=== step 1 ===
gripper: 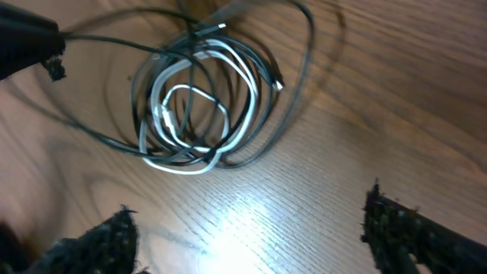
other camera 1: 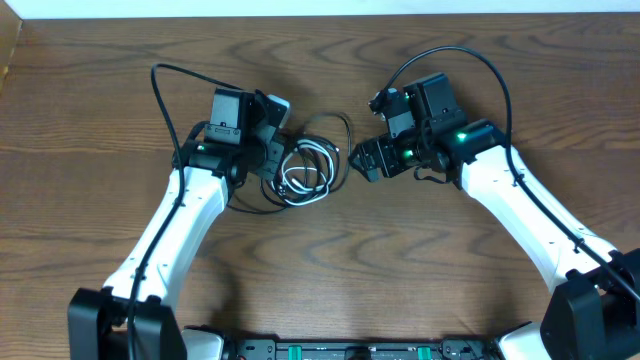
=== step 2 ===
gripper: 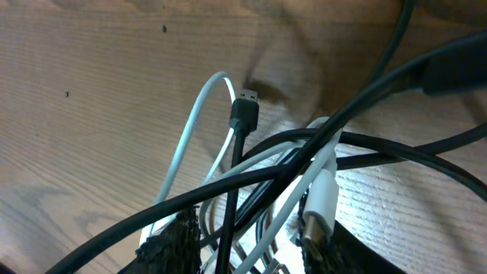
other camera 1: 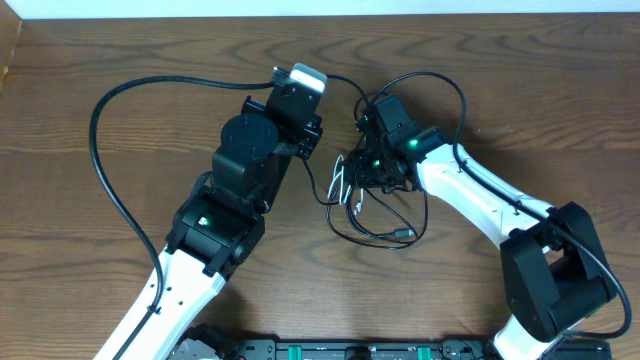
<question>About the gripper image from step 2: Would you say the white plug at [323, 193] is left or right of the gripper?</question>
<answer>right</answer>
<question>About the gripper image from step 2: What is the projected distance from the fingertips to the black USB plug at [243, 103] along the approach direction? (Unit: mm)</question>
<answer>58 millimetres</answer>
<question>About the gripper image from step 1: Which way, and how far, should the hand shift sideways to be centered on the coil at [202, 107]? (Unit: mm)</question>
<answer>left by 44 millimetres</answer>
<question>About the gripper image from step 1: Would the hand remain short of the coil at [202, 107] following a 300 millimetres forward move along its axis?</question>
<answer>no</answer>
